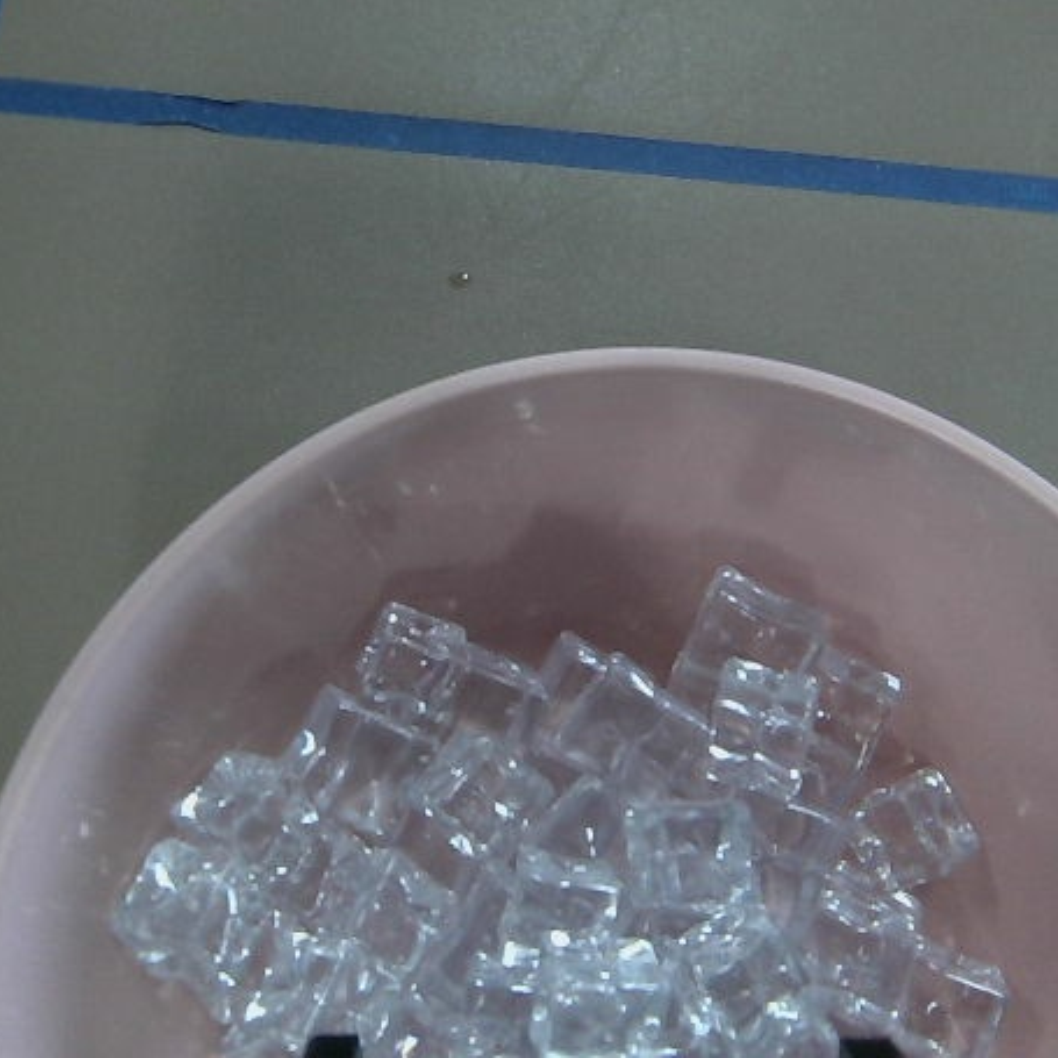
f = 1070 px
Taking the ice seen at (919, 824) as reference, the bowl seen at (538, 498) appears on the left side in the photo.
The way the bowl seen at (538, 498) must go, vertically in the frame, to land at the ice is down.
